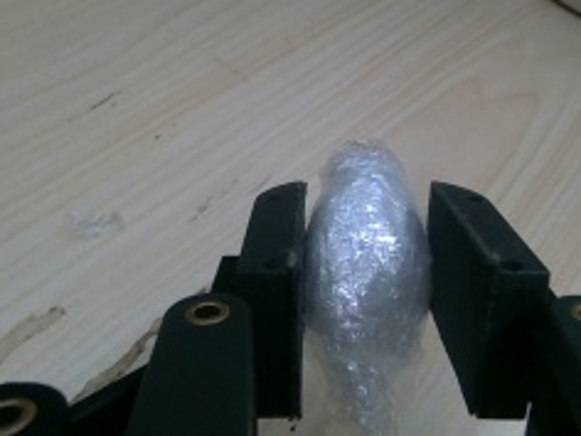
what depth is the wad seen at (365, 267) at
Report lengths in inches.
Approximately 3.2 inches.
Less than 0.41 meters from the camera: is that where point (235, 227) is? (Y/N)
Y.
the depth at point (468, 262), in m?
Approximately 0.079 meters.
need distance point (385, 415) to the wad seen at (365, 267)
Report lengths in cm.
Approximately 2.1 centimeters.
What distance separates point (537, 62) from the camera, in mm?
Approximately 216 millimeters.
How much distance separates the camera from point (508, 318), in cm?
Approximately 7.3 centimeters.
